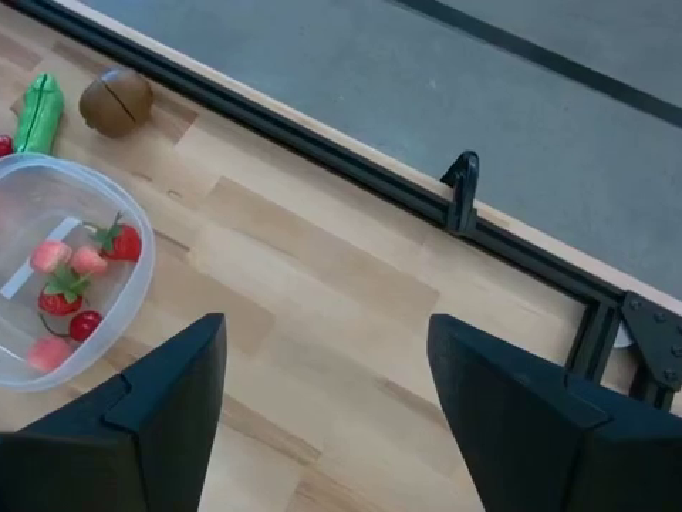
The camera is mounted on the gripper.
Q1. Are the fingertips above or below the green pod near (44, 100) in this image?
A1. below

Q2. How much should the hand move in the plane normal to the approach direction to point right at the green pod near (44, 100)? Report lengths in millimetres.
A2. 241 millimetres left, 42 millimetres up

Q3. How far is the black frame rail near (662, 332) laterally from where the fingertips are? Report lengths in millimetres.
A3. 281 millimetres right

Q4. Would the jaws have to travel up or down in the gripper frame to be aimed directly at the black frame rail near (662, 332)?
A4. down

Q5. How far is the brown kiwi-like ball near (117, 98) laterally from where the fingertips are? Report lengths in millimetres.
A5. 167 millimetres left

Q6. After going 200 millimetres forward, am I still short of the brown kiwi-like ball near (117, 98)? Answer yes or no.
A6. yes

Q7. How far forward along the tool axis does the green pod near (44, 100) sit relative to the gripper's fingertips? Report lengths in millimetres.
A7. about 344 millimetres

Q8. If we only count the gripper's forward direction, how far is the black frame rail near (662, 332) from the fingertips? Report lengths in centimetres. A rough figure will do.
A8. about 22 centimetres

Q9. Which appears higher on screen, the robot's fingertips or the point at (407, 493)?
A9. the robot's fingertips

